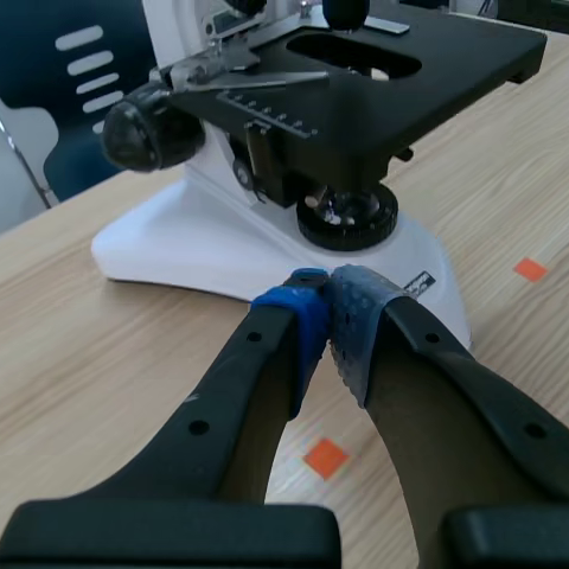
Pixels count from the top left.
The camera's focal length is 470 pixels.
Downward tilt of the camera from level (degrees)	47
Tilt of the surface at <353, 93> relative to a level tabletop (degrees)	0
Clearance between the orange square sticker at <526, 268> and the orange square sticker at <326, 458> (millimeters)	195
